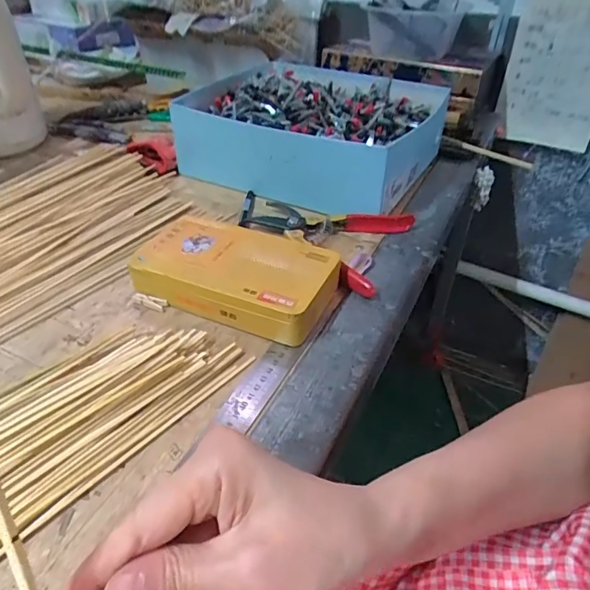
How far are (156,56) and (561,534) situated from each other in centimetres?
102.2

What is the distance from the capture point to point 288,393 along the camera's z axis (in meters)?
0.375

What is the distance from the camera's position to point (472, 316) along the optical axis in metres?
1.194

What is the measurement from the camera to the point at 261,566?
176 mm

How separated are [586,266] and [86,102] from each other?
1.103 metres

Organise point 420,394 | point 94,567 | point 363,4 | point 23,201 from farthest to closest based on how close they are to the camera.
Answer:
point 420,394 → point 363,4 → point 23,201 → point 94,567

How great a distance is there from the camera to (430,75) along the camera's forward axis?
2.783 feet

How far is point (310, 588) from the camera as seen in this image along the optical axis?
0.180m

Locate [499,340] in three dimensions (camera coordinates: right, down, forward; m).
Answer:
(0.525, 0.118, 1.217)

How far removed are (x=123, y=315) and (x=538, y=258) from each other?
981 mm

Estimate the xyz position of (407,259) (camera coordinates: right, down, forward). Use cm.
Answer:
(12.5, -3.9, 52.5)

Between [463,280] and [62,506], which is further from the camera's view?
[463,280]

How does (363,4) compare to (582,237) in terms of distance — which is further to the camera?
(582,237)

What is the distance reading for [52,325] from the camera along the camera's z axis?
434mm

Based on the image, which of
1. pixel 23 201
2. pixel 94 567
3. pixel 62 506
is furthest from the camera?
pixel 23 201

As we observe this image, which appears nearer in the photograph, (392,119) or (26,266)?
(26,266)

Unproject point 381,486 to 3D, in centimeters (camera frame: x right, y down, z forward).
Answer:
(4.3, 9.4, 23.3)

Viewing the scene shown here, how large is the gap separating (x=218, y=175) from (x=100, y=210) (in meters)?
0.164

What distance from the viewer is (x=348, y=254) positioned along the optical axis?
1.755 ft

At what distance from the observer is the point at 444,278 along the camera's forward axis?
3.749 ft

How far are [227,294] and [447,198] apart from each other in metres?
0.375

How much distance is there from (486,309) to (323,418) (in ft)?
3.080

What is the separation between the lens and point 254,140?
57.1 cm
